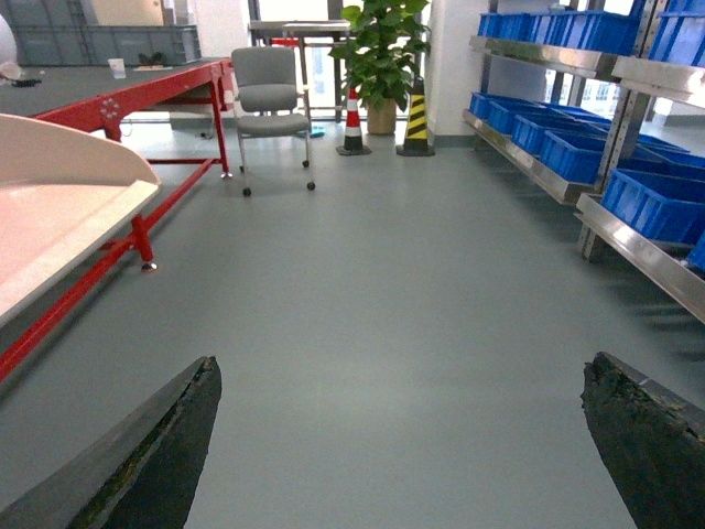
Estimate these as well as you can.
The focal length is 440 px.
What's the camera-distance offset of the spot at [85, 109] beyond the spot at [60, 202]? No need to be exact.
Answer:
127 centimetres.
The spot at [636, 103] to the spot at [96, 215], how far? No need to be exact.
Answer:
216 centimetres.
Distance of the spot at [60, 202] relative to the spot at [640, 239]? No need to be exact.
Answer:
179 centimetres.
